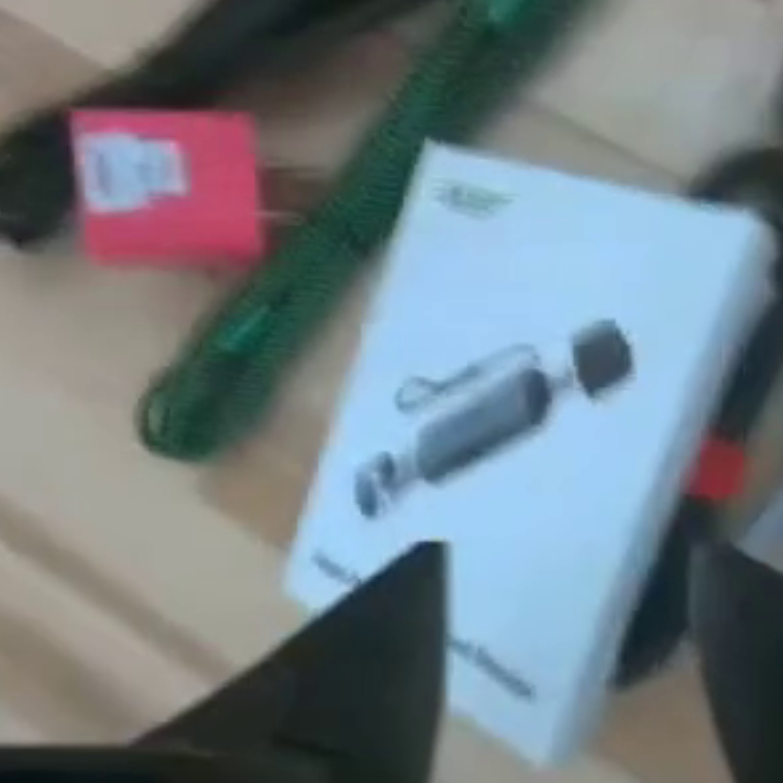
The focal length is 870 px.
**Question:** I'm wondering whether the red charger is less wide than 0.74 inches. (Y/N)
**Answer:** N.

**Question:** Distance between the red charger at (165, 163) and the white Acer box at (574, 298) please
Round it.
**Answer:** The white Acer box at (574, 298) lies at a distance from the red charger at (165, 163) of about 4 inches.

